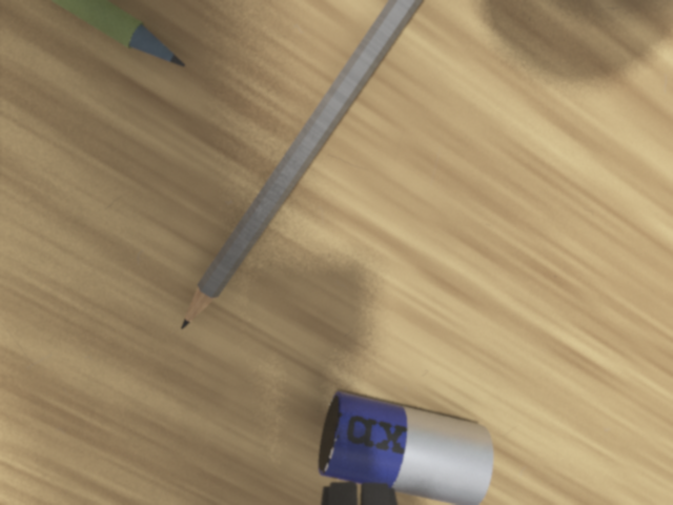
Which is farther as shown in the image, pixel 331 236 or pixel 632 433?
pixel 632 433

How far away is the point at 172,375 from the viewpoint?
0.638 ft

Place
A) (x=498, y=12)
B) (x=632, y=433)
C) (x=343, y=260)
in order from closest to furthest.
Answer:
1. (x=498, y=12)
2. (x=343, y=260)
3. (x=632, y=433)

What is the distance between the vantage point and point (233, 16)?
162 millimetres

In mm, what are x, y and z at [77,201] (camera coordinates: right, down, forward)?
(-76, -15, 176)

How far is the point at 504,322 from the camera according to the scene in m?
0.193

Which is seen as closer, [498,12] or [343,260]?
[498,12]

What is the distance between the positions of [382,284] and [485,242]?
3.4 cm

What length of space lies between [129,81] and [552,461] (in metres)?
0.186

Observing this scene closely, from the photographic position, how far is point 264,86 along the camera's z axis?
16.8 cm

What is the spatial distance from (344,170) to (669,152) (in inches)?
3.83

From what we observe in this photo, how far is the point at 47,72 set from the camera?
0.165m

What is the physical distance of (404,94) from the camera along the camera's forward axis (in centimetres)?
17.0

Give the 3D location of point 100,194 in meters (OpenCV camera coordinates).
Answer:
(-0.069, -0.017, 0.176)

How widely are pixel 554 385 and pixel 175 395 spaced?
0.416 feet

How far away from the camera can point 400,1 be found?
0.156m

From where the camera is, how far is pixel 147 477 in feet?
0.676
